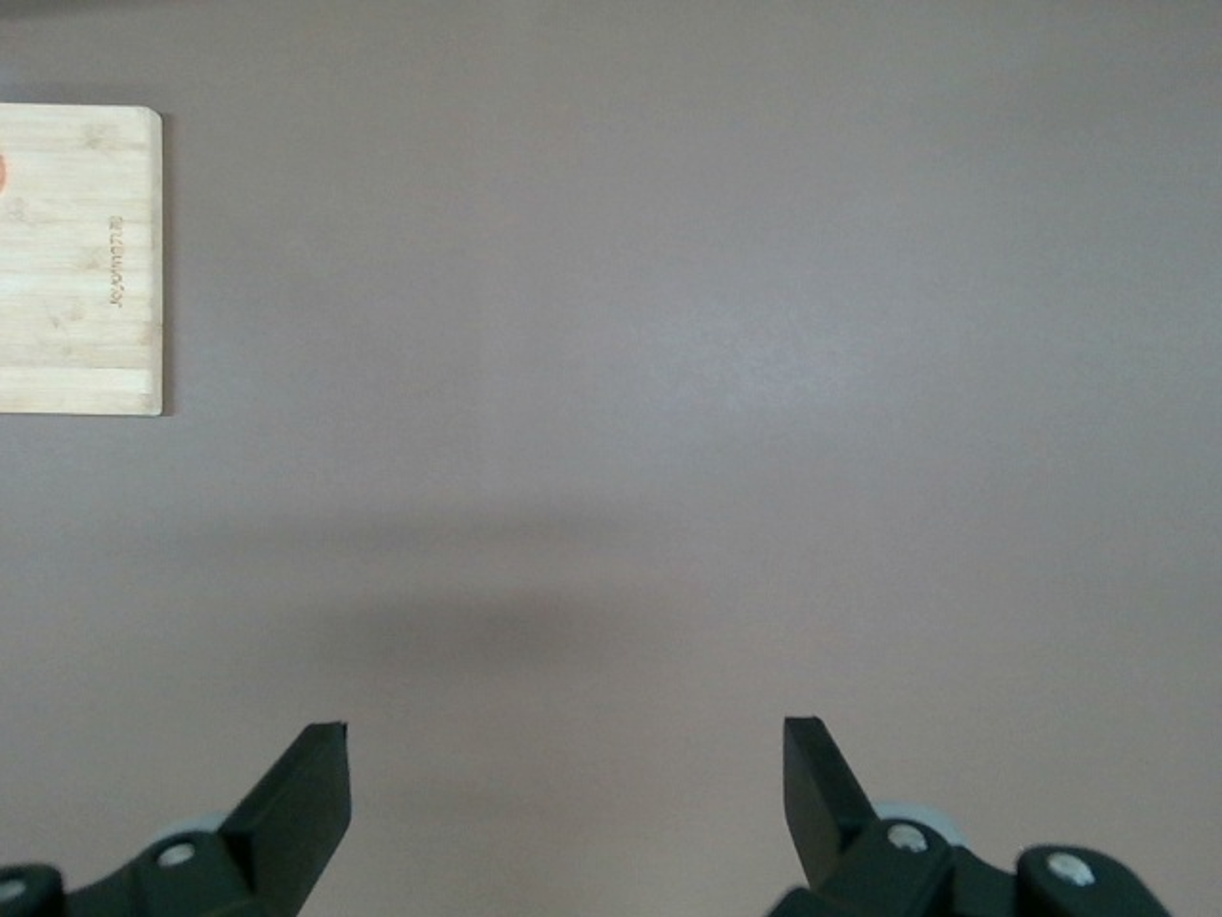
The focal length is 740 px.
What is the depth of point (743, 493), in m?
0.579
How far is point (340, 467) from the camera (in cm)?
58.4
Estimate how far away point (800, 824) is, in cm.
13.1
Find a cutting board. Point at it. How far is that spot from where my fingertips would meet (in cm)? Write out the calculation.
Where the fingertips would meet: pixel (567, 730), depth ~ 16.4 cm
Cutting board: pixel (79, 163), depth ~ 56.2 cm
Ahead = object depth - fingertip depth = 56.2 - 16.4 = 39.8 cm
Right of the fingertips ~ -40.1 cm
Down from the fingertips ~ -28.9 cm
Total distance = sqrt(ahead**2 + right**2 + down**2) = sqrt(39.8**2 + (-40.1)**2 + (-28.9)**2) = 63.5 cm
